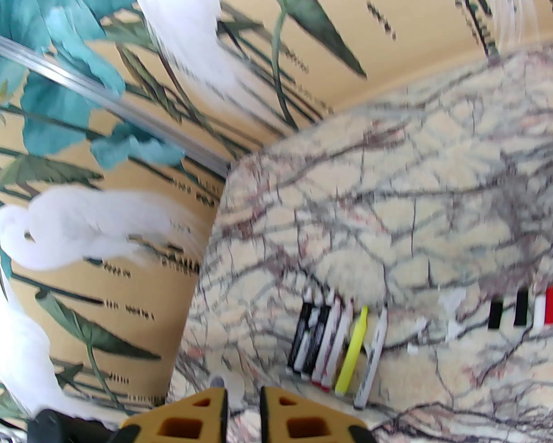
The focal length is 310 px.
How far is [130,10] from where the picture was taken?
430 millimetres

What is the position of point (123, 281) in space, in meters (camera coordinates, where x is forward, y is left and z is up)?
(0.670, 0.371, -0.148)

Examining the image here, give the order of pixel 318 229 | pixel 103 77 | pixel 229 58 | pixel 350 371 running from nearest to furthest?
pixel 350 371
pixel 318 229
pixel 229 58
pixel 103 77

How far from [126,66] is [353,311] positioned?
687mm

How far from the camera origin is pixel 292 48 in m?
0.497

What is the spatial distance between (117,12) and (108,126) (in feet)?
1.103

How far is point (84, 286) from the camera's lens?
0.601m

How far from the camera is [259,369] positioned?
18.25 inches

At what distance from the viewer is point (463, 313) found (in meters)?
0.280

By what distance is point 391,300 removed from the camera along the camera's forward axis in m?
0.359

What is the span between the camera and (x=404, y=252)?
37.3 cm

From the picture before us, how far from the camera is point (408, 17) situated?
14.52 inches

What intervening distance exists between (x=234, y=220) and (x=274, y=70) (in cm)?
35.2

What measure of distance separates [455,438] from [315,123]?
2.052 ft

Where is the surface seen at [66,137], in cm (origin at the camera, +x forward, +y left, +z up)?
(60.9, 52.0, 21.4)

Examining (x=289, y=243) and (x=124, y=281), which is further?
(x=124, y=281)

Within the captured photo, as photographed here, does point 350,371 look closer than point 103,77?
Yes

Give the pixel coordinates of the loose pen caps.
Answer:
(521, 313)

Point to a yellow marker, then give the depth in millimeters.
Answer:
(355, 352), 350 millimeters
